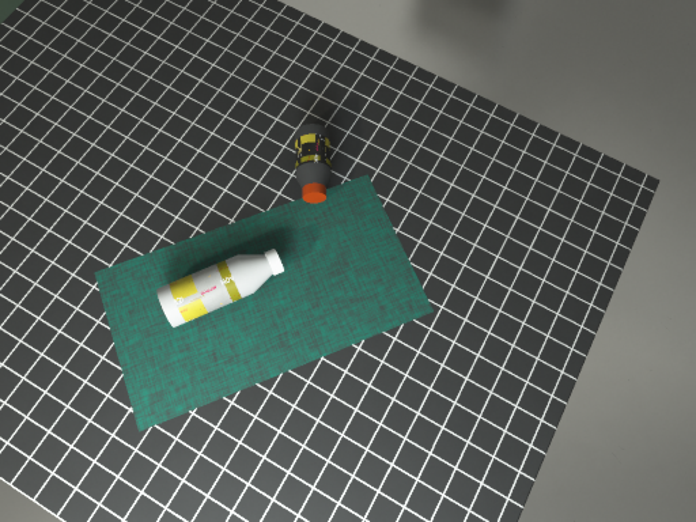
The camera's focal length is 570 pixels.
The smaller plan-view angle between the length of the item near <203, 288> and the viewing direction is 61°.
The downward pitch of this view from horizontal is 69°.
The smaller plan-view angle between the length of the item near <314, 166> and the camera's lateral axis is 87°.
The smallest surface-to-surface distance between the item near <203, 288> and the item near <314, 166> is 0.078 m.
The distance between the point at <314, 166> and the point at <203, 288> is 0.204 m.
